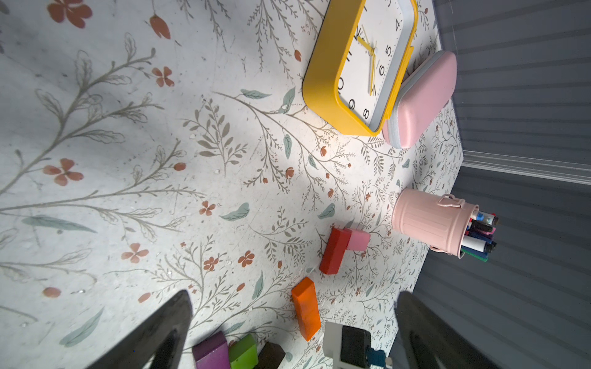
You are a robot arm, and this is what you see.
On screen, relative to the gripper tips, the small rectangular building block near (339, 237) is higher.
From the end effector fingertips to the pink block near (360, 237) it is 244 mm.
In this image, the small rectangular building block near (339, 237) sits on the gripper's right.
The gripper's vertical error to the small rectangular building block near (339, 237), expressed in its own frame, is 99 mm down.
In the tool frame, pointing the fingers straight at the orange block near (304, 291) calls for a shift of 12 mm to the right and 143 mm down.
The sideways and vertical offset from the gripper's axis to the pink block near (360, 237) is 99 mm to the right and 122 mm down.
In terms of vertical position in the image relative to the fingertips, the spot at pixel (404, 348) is further down.
